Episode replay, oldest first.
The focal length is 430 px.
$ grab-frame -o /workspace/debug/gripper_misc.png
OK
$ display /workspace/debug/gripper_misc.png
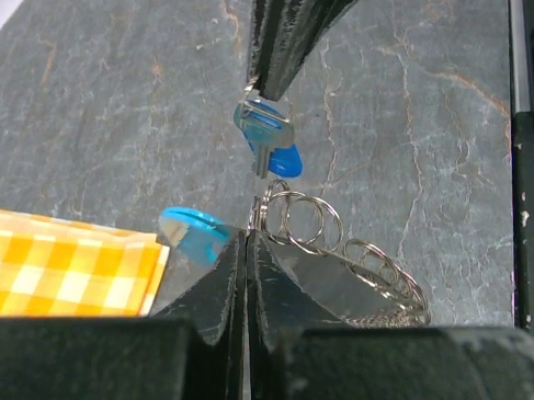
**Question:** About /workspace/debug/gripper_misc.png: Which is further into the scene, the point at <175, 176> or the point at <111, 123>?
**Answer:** The point at <111, 123> sits farther back.

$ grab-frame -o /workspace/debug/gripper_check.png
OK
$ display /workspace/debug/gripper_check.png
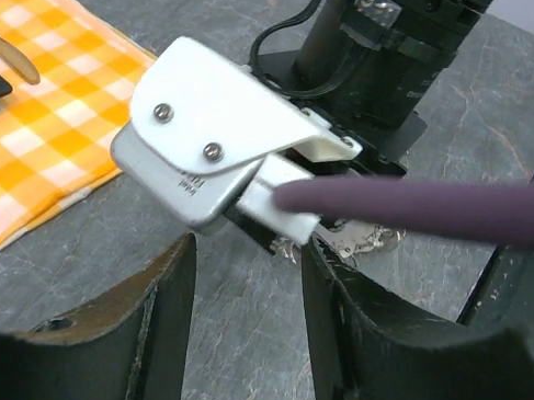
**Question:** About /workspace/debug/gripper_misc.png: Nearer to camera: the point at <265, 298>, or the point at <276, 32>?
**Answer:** Pretty sure it's the point at <265, 298>.

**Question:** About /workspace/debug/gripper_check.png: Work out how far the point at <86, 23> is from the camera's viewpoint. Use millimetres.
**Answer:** That's 434 millimeters.

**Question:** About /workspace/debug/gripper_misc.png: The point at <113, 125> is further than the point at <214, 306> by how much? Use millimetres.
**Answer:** Roughly 378 millimeters farther from the camera.

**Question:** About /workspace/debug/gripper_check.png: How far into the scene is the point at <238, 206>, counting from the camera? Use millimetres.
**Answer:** It's roughly 113 millimeters from the lens.

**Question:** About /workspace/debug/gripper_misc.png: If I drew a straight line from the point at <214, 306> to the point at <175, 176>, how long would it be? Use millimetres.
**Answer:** I get 330 millimeters.

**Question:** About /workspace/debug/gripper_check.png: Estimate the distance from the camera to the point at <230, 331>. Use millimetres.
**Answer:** The depth is 268 millimeters.

